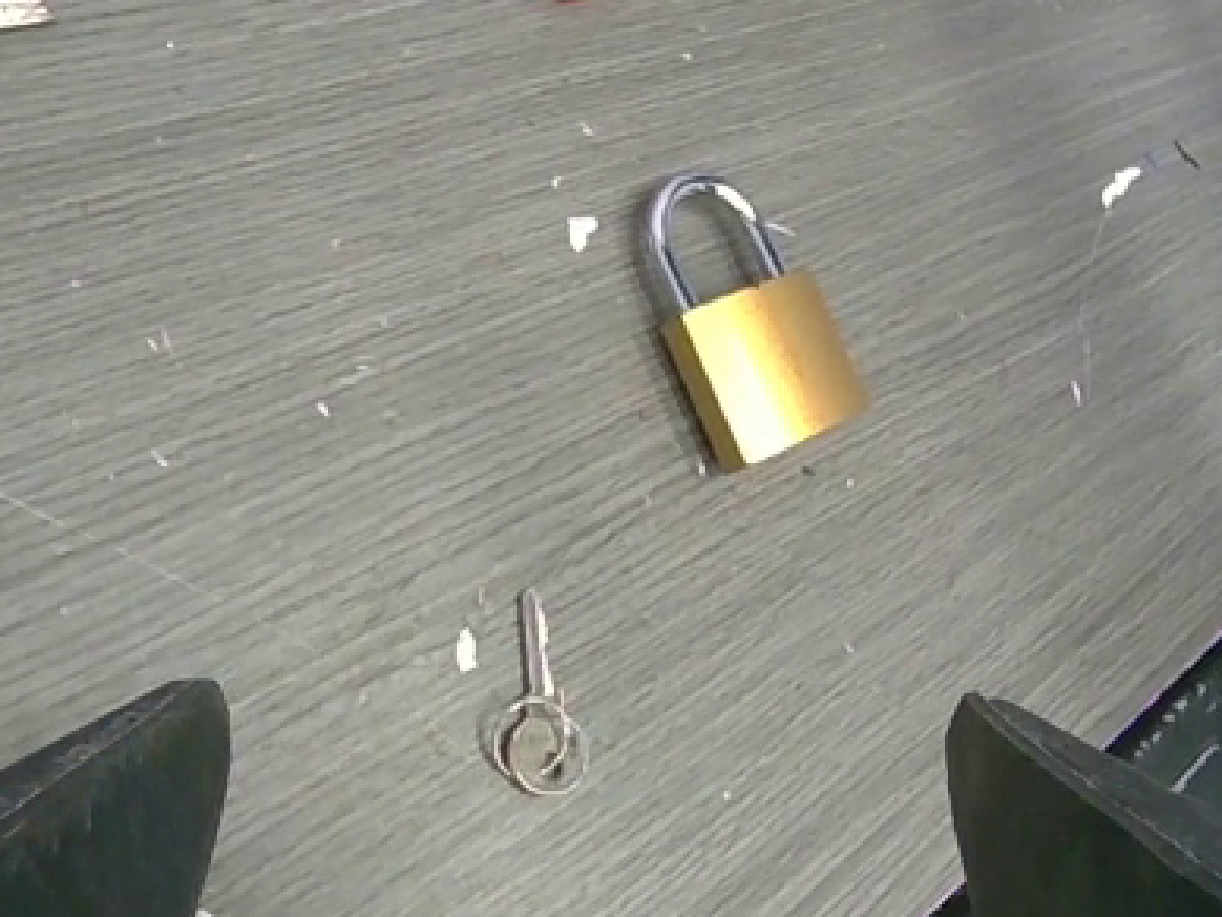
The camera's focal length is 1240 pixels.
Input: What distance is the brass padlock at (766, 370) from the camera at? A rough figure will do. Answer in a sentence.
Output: Its depth is about 29 cm.
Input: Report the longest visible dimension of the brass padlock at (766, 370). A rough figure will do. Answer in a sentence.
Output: It's about 7 cm long.
